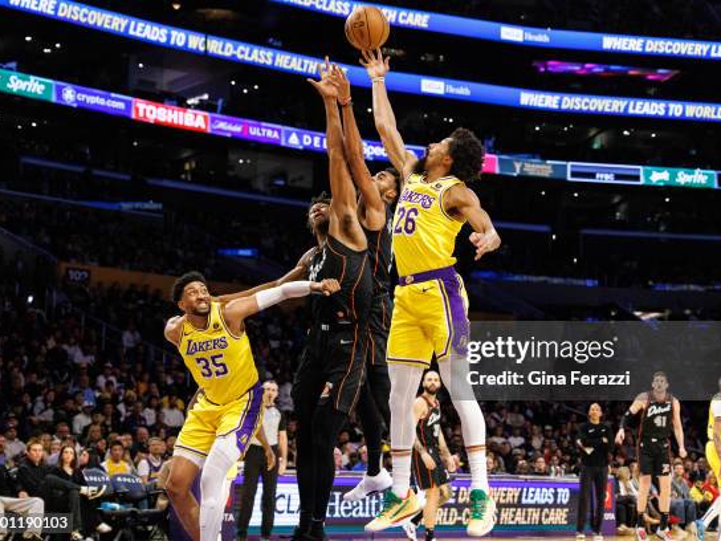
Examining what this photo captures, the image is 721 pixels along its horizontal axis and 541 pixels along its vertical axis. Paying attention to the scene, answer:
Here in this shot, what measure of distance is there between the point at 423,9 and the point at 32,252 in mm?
21266

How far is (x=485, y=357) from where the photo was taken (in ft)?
65.8

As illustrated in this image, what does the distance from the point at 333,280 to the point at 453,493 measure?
34.8 feet

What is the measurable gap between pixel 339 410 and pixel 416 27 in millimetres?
35138

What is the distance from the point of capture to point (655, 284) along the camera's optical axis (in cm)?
4344

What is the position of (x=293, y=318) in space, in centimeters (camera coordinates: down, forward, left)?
(134, 2964, 185)

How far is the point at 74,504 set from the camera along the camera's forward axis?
13.3m

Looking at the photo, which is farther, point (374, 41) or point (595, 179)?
point (595, 179)

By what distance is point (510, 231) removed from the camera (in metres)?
47.2

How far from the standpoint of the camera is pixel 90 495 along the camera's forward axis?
13533mm

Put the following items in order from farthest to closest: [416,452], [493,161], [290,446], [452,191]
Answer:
[493,161], [290,446], [416,452], [452,191]

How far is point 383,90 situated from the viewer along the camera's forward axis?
8.02 m

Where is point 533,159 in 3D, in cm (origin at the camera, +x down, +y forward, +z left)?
(-442, 4258, -690)

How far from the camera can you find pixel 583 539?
16135 mm

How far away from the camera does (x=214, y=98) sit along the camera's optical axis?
42505mm

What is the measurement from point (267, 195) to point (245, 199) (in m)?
1.02

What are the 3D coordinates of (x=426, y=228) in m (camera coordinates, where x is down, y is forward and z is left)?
(-0.29, 7.52, -0.46)

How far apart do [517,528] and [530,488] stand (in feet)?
2.41

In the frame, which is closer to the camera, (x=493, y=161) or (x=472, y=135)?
(x=472, y=135)

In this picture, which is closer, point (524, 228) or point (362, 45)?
point (362, 45)

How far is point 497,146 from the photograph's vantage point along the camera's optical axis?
46.6 m

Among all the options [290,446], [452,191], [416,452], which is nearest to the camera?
[452,191]

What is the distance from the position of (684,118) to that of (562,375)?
91.4ft
